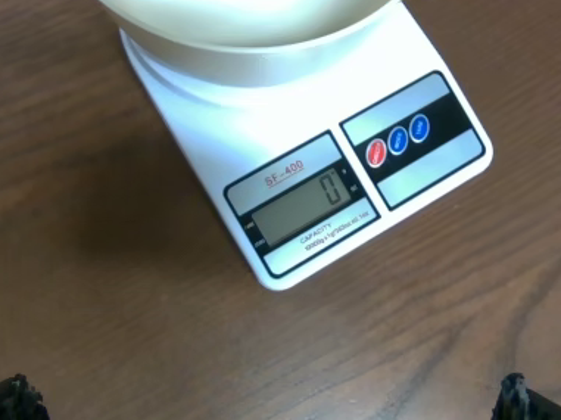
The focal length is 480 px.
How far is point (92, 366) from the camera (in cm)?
25.0
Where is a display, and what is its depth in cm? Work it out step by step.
Position in the image: (321, 193)
Opposite edges: (260, 230), (342, 183)
Size in the image = √((342 - 260)² + (230 - 183)²) = 95 px
Physical size ≈ 5.1 cm
Distance from the camera = focal length × physical size / size in the image = 480 × 5.1 / 95 = 25.8 cm
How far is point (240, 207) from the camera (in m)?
0.250
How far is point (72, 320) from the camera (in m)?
0.254
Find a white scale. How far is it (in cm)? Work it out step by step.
Position in the image: (324, 154)
Opposite edges: (194, 169), (424, 34)
Size in the image = √((424 - 194)² + (169 - 34)²) = 267 px
Physical size ≈ 15.1 cm
Distance from the camera = focal length × physical size / size in the image = 480 × 15.1 / 267 = 27.1 cm
